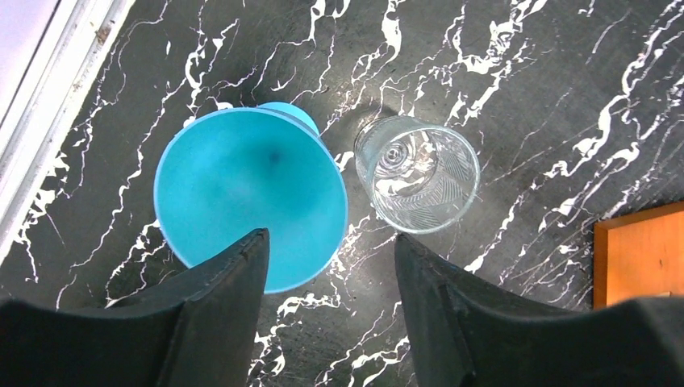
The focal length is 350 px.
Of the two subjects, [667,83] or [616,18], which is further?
[667,83]

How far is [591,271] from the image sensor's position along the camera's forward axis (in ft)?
1.231

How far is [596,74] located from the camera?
312 millimetres

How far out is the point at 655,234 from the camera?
344 mm

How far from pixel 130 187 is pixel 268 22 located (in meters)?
0.185

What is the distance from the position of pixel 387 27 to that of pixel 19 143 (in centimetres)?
33.1

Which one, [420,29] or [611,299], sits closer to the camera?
[420,29]

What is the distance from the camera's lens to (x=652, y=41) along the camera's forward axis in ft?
1.008

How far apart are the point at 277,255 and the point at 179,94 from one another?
0.621 ft

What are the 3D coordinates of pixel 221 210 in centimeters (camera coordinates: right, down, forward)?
(-5.7, 0.7, 17.5)

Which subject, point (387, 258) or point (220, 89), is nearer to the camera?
point (220, 89)

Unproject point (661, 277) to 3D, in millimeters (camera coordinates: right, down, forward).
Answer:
(341, 85, 361)

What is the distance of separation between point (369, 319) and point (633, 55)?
352mm

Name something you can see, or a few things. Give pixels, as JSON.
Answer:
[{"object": "teal glass", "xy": [250, 190]}, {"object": "clear glass", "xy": [419, 173]}]

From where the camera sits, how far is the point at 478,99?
1.015 ft

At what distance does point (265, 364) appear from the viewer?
0.375m

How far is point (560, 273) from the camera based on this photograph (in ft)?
1.222

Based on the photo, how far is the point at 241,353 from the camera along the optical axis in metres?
0.112
